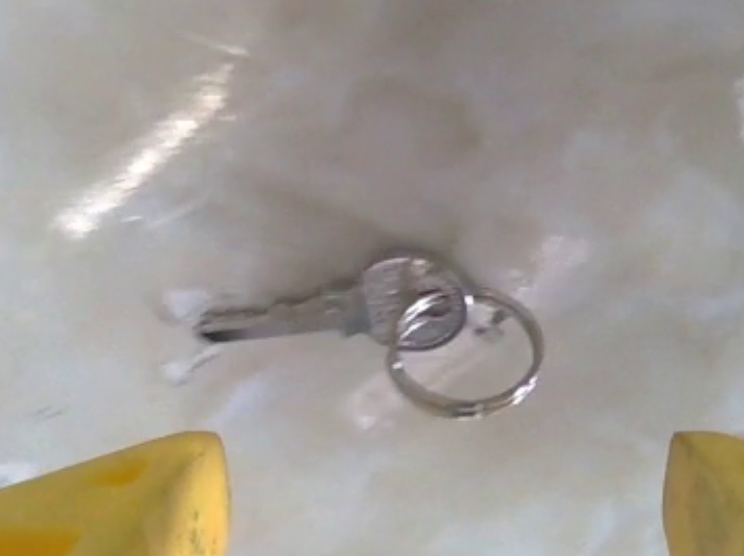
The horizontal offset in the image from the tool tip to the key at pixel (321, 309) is 1.8 cm to the left.
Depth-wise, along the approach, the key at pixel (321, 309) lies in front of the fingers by 2.8 cm.
